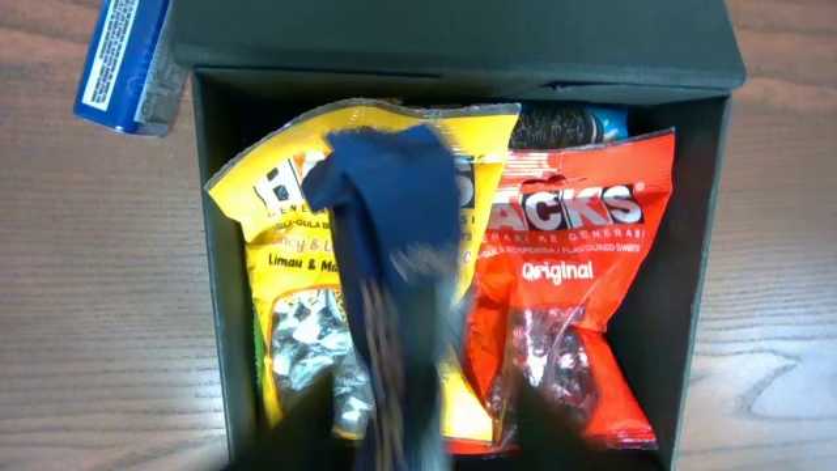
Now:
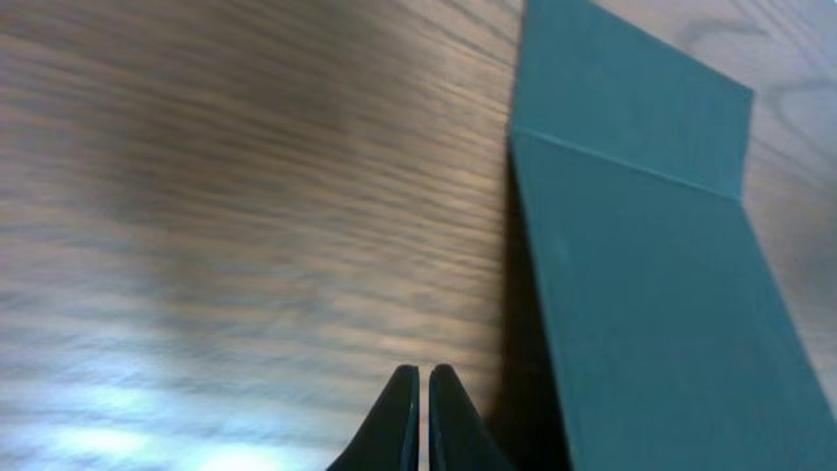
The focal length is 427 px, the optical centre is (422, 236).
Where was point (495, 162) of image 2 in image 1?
out of view
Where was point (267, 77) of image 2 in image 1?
out of view
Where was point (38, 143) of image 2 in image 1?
out of view
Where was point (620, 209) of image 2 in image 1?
out of view
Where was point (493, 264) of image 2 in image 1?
out of view
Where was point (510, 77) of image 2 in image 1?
out of view
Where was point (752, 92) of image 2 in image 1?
out of view
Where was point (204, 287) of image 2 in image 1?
out of view
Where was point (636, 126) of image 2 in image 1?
out of view
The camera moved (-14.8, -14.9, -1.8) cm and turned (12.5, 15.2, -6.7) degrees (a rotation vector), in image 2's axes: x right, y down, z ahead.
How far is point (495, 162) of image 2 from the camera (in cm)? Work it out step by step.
Same point in image 1: out of view, so can't triangulate
Depth by eye: about 19.7 cm
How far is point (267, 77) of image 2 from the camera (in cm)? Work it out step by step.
Same point in image 1: out of view, so can't triangulate
Depth by eye: about 15.0 cm
